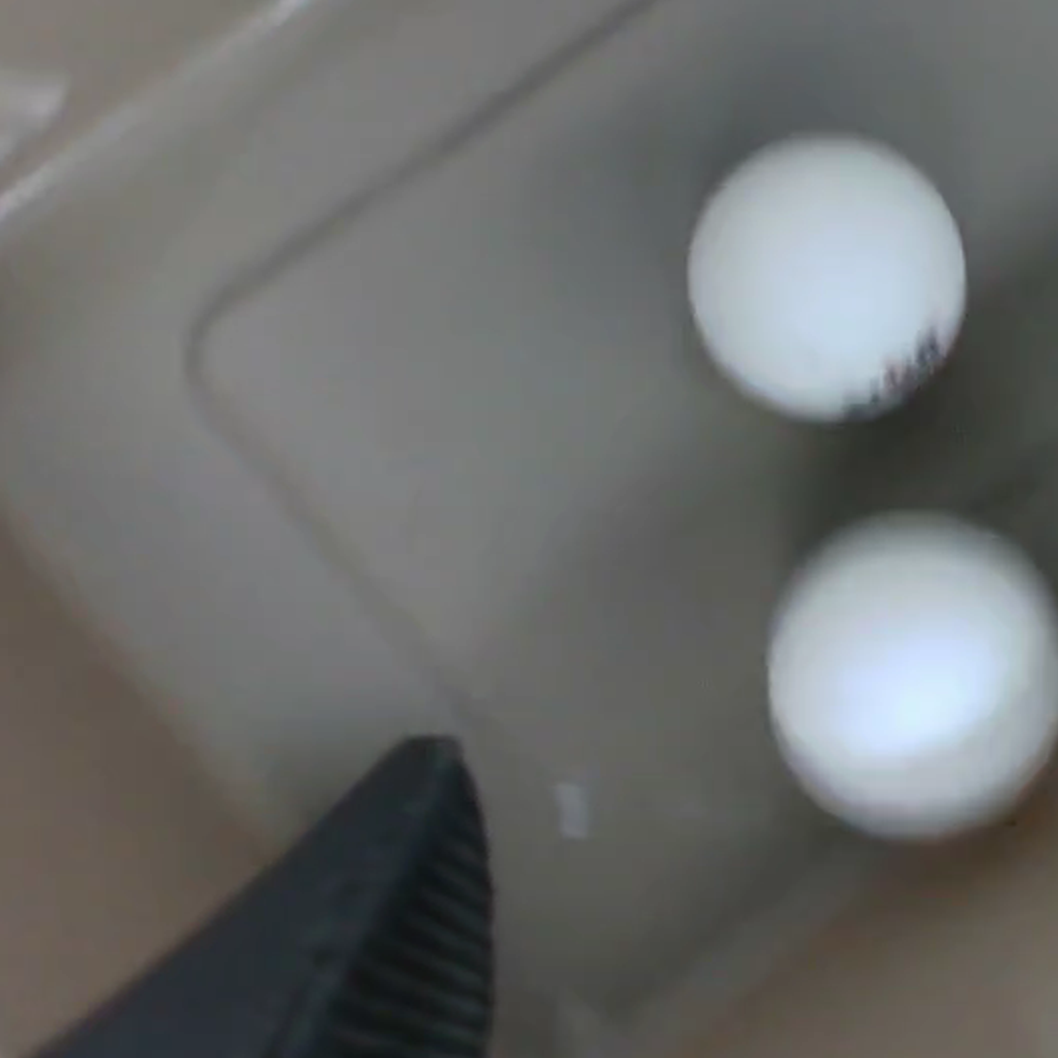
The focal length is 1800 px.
the ball seen at (823, 261) how wide
Report lengths in centimeters. Use a full sentence.
The true width of the ball seen at (823, 261) is 3.9 cm.
depth of the ball seen at (823, 261)
Report lengths in centimeters. Use a full sentence.
In camera coordinates, the ball seen at (823, 261) has a depth of 24.7 cm.
